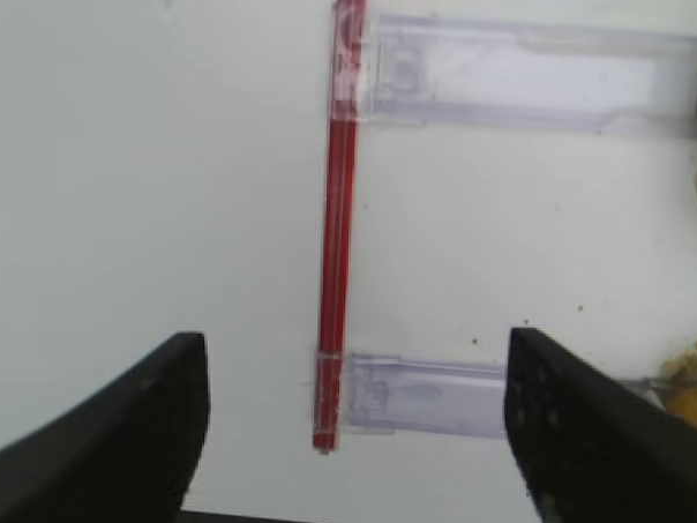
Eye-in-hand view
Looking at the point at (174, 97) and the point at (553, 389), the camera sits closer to the point at (553, 389).
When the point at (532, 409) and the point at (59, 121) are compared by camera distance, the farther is the point at (59, 121).
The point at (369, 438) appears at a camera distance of 0.270 m.
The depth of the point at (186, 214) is 0.233 m.
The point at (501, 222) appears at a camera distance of 0.226 m.
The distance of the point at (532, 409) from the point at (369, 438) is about 0.175 m.
